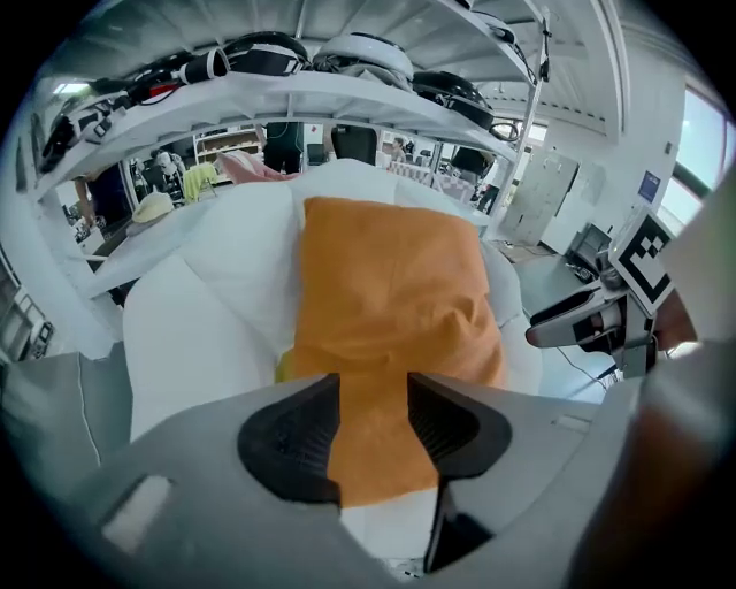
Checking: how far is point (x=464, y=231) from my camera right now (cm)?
31.4 cm.

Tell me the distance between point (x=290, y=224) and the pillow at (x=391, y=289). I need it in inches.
8.6 in.

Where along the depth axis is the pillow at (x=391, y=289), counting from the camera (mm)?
238 mm.

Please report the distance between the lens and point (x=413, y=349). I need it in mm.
217 mm.

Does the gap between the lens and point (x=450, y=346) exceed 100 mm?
Yes.

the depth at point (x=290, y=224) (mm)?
291 mm.

